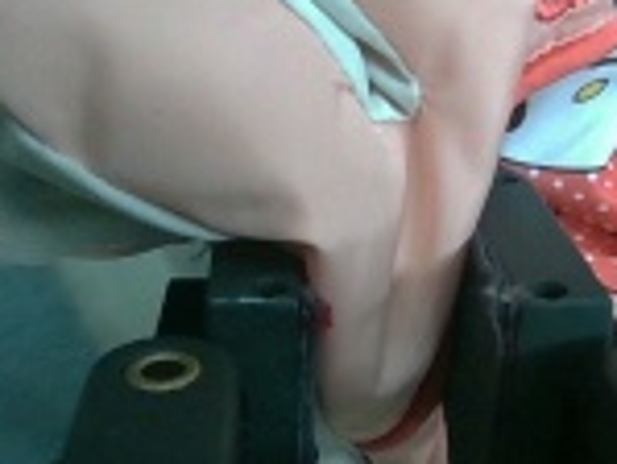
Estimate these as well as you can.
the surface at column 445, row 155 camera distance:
80 mm.
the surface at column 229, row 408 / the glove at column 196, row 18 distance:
28 mm.
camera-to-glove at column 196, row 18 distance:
65 mm.
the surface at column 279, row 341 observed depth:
76 mm.
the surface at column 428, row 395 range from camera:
93 mm.
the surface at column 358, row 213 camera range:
77 mm.
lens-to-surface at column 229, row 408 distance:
65 mm.
